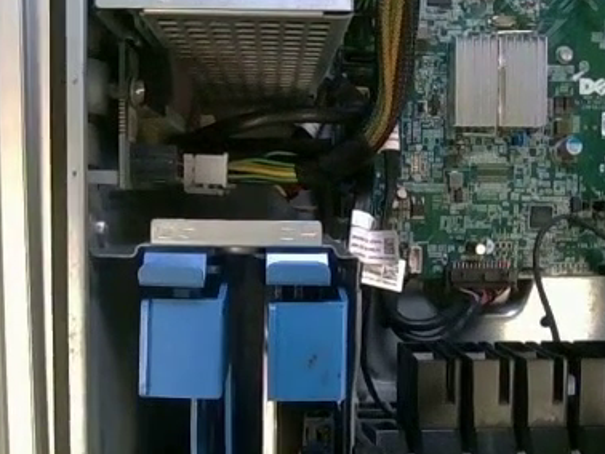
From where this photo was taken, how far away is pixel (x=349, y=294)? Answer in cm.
16.6 cm.

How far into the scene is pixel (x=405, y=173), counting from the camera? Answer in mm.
298 mm.

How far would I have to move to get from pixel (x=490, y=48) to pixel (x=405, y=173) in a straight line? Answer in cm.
6.8 cm.

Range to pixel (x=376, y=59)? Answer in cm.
22.4 cm.

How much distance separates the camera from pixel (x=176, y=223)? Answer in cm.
16.1 cm.

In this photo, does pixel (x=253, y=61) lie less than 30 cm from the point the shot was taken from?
Yes.

